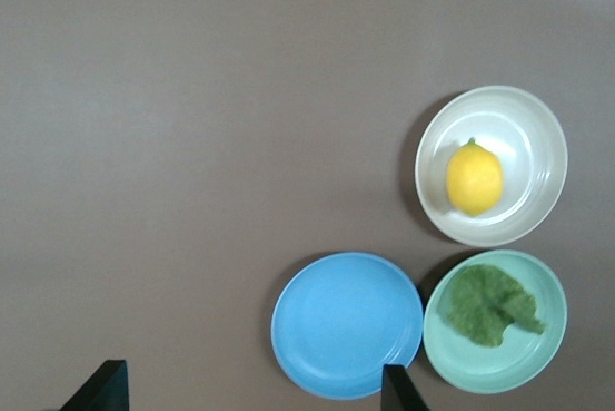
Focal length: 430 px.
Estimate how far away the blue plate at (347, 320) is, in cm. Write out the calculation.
True span ≈ 19.8 cm
Edge pixels: (288, 374), (405, 274)
Span in the image = √((405 - 288)² + (374 - 274)²) = 154 px
Distance = focal length × true span / span in the image = 430 × 19.8 / 154 = 55.3 cm
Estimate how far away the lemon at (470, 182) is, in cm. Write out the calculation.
True span ≈ 7.1 cm
Edge pixels: (451, 202), (496, 157)
Span in the image = √((496 - 451)² + (202 - 157)²) = 64 px
Distance = focal length × true span / span in the image = 430 × 7.1 / 64 = 47.7 cm
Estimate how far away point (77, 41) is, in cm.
50.3
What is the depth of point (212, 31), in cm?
51.1
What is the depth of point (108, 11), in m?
0.500
